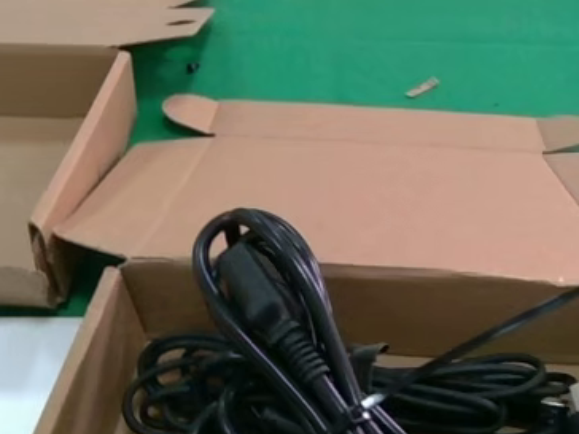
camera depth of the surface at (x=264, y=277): 0.22 meters.
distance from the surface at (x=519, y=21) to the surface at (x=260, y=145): 0.32 meters.
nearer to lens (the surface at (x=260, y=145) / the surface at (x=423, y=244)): The surface at (x=423, y=244).
